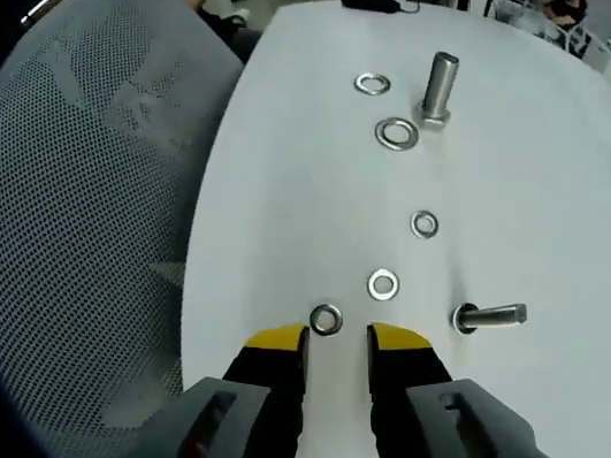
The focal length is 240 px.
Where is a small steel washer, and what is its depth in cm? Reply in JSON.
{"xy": [383, 296], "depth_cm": 14.0}
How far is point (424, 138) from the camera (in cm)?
18.4
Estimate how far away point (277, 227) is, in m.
0.165
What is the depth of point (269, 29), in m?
0.309
